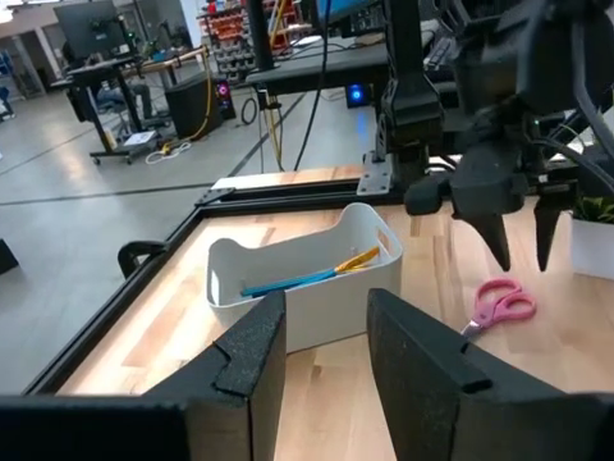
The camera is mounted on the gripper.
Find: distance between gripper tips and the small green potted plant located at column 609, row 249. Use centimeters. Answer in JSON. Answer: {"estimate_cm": 41.8}
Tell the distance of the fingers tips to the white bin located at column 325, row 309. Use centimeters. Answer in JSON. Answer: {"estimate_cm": 29.1}
